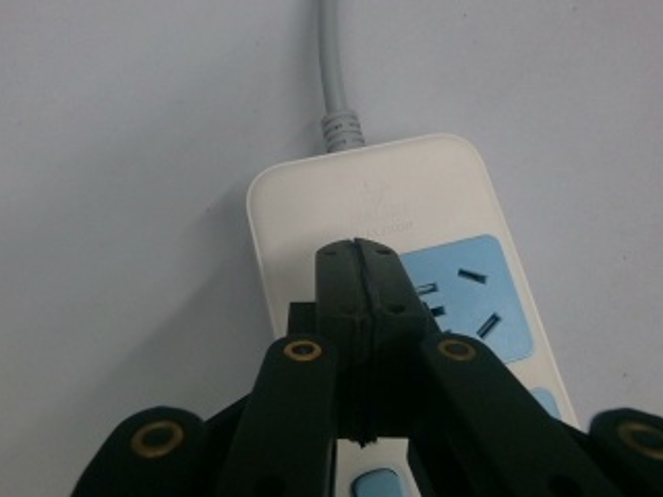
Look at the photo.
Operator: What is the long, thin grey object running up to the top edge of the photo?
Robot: Cable
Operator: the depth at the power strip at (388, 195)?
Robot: 12 cm
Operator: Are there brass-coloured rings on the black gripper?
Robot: Yes, there are
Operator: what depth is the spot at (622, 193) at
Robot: 17 cm
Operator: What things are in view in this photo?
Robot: Power strip, cable, black gripper
